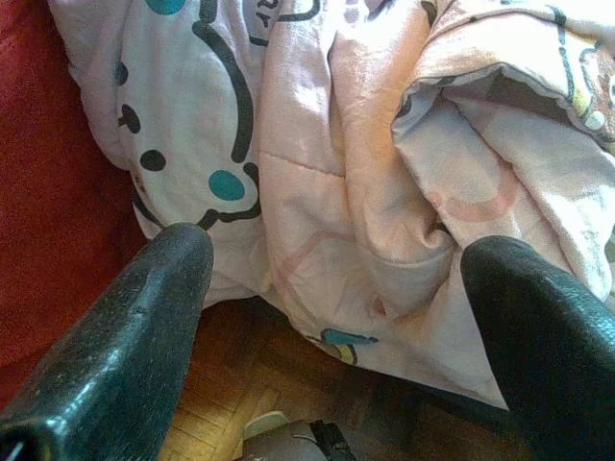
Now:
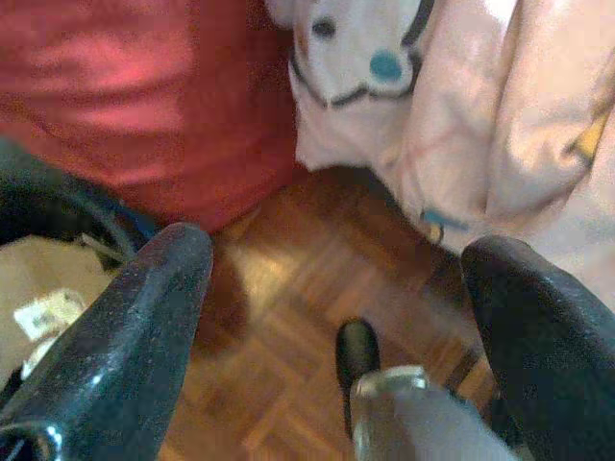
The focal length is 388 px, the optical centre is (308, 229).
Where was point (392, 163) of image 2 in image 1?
[273, 287]
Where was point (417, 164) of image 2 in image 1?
[293, 280]
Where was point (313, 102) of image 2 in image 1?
hidden
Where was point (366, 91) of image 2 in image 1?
[215, 214]
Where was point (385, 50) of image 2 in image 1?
[220, 169]
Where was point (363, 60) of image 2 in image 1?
[202, 183]
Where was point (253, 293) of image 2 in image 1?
out of view
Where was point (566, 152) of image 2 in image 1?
[430, 228]
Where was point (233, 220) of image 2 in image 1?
hidden
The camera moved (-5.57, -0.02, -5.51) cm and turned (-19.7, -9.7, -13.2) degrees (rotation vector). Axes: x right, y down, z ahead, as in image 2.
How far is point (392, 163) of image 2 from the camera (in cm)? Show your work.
Same point in image 1: (273, 287)
Lens distortion: small
Without the rotation = (273, 287) rotated by (19.7, 9.7, 13.2) degrees = (342, 151)
Shift in x = 342 - 392 = -50 px
Pixels from centre = 342 - 308 = 34 px
Depth = (focal length * move right - pixels from centre * move ahead) / shift = (388 * (-5.57) - 34 * (-5.51)) / (-50) = (-2161.16 - (-187.34)) / (-50) = -1973.82 / (-50) = 39.5 cm
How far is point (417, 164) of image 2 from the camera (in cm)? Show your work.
Same point in image 1: (293, 280)
Lens distortion: small
Without the rotation = (293, 280) rotated by (19.7, 9.7, 13.2) degrees = (364, 149)
Shift in x = 364 - 417 = -53 px
Pixels from centre = 364 - 308 = 56 px
Depth = (focal length * move right - pixels from centre * move ahead) / shift = (388 * (-5.57) - 56 * (-5.51)) / (-53) = (-2161.16 - (-308.56)) / (-53) = -1852.6 / (-53) = 35.0 cm
